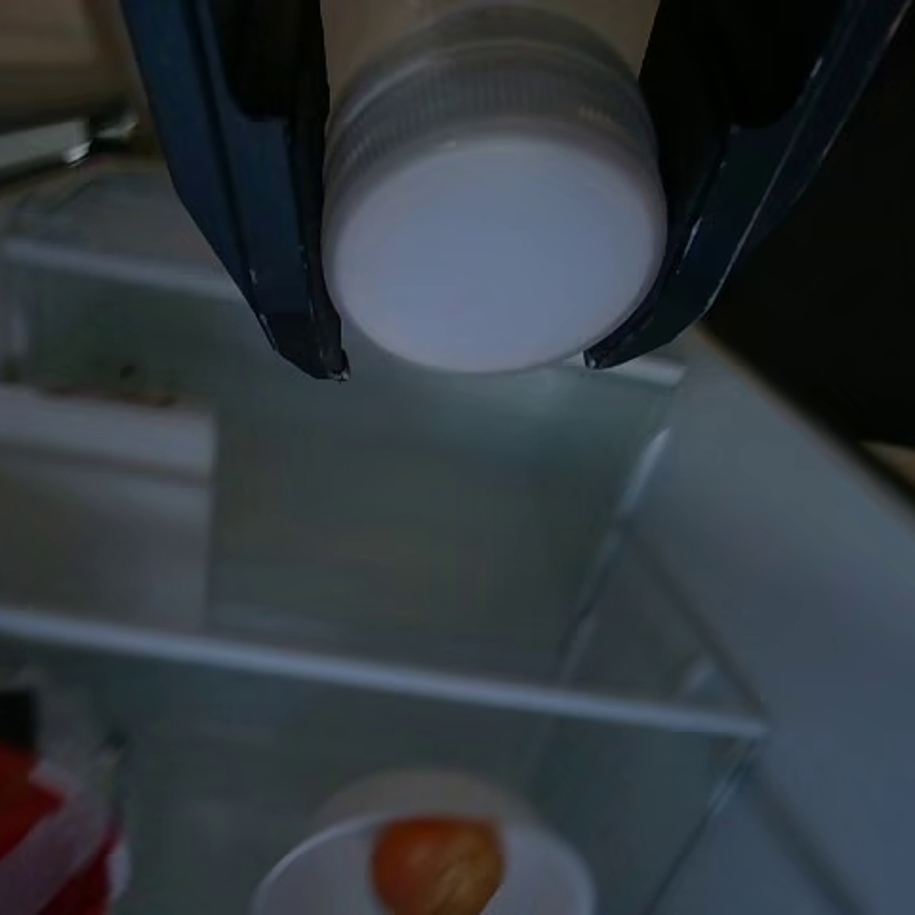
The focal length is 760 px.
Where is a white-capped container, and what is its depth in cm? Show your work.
Position in the image: (494, 218)
Edge pixels: (326, 187), (660, 187)
Size in pixels = 660 - 326 = 334 px
True size ≈ 3.2 cm
Distance = focal length × true size / size in pixels = 760 × 3.2 / 334 = 7.3 cm
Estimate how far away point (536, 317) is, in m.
0.080
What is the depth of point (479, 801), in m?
0.335
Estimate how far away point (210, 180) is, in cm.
6.8
